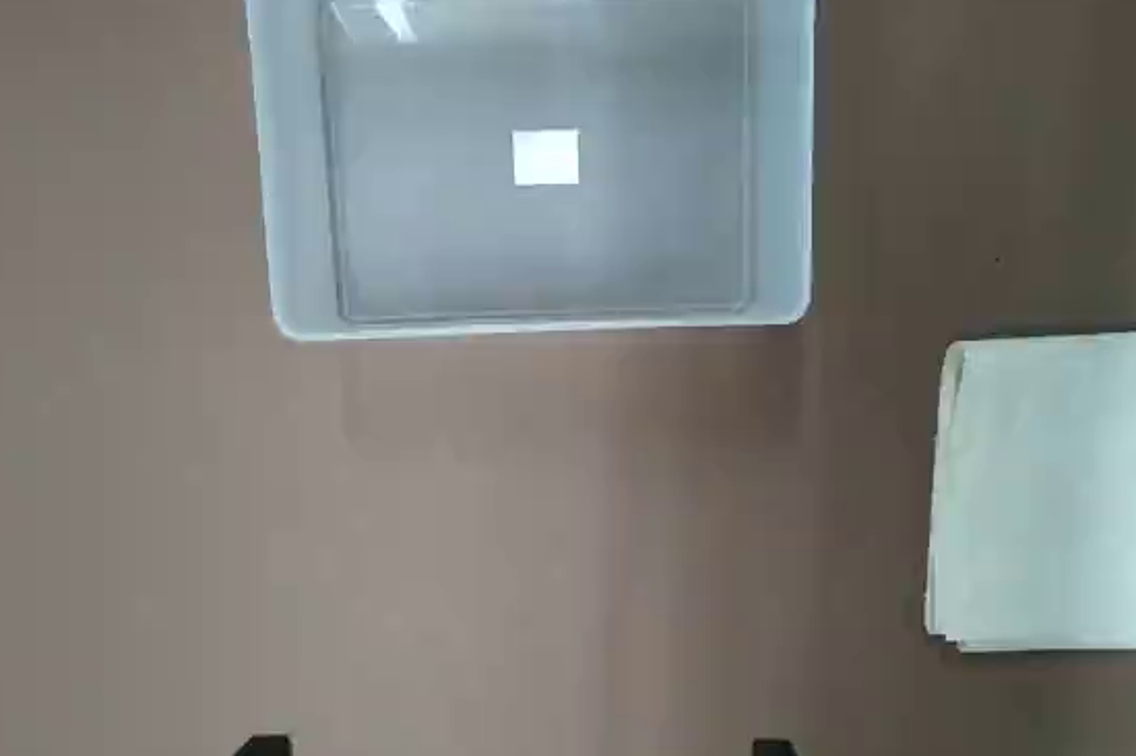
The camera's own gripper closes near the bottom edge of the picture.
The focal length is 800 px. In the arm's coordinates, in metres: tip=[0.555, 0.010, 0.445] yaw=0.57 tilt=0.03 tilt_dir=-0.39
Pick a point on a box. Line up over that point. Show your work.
Box: at (292, 193)
Spot straight below the gripper: (557, 469)
Gap right in the picture ≈ -0.163 m
Gap up in the picture ≈ 0.183 m
Picture right, in the arm's axes = (cos(yaw), sin(yaw)) = (cos(0.57), sin(0.57)) = (0.842, 0.540)
Picture up, in the arm's axes = (-sin(yaw), cos(yaw)) = (-0.540, 0.842)
Move = gap right * picture right + gap up * picture up = -0.163 * (0.842, 0.540) + 0.183 * (-0.540, 0.842) = (-0.236, 0.066) m
Target = tip + move = (0.555, 0.010) + (-0.236, 0.066) = (0.319, 0.076) m
Length of the move = sqrt((-0.236)^2 + 0.066^2) = 0.245 m
Lined up before moving (within 0.02 m)? 0.245 >= 0.02, so no
